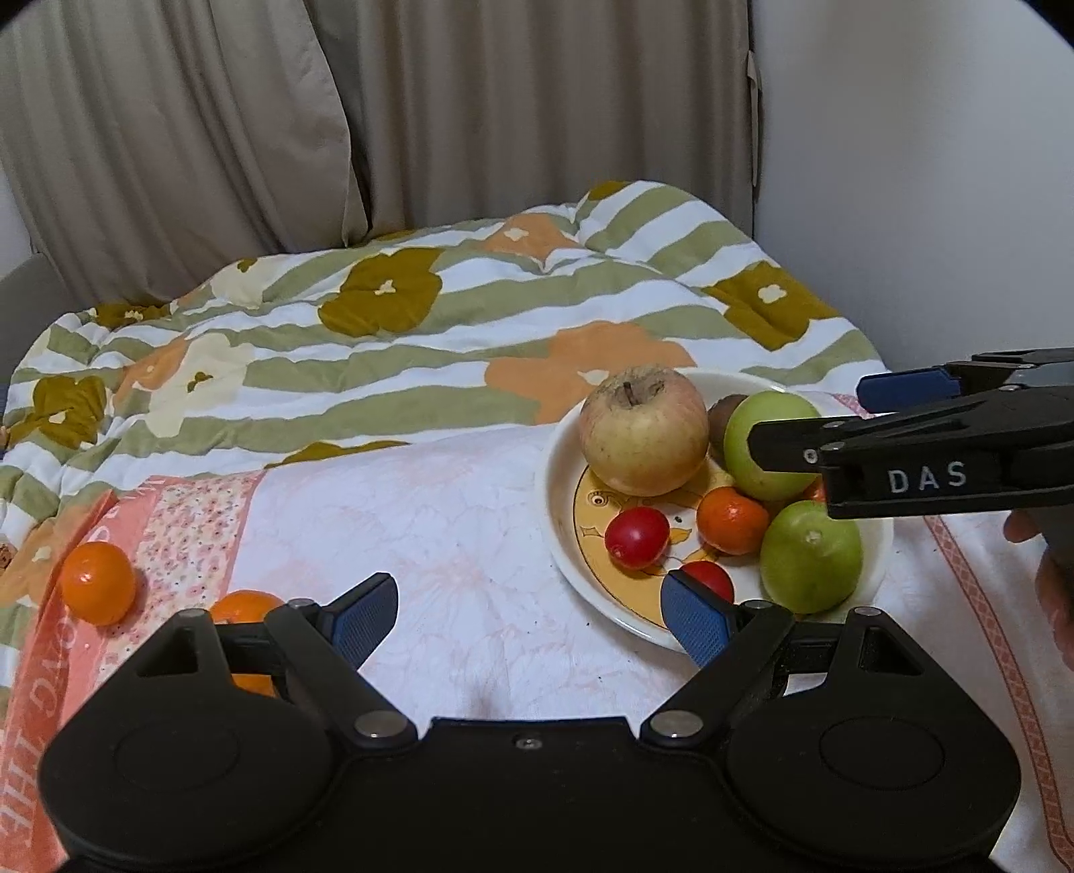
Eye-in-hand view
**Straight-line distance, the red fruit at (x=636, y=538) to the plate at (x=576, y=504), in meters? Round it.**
0.05 m

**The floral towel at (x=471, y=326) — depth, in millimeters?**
780 mm

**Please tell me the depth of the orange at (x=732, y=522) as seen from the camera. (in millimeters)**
235 mm

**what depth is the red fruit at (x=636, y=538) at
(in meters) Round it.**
0.24 m

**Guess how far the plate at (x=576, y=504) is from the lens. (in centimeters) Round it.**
29 cm

